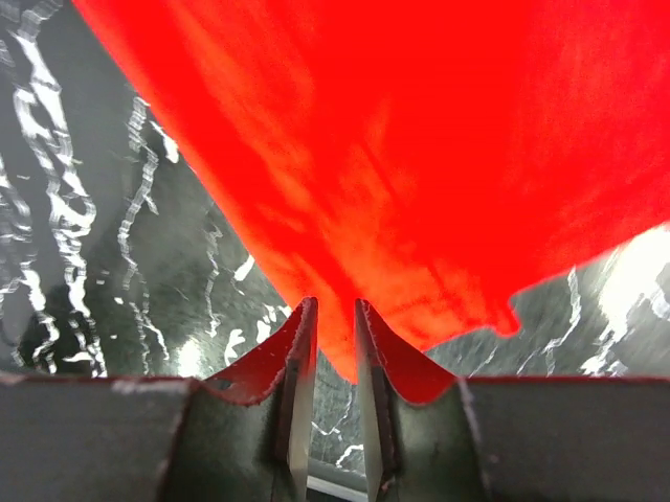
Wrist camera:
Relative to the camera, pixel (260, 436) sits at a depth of 7 cm.
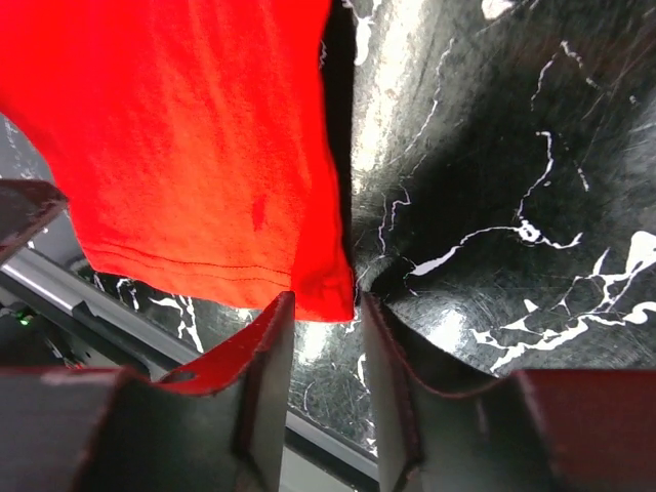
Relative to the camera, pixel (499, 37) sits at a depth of 9 cm.
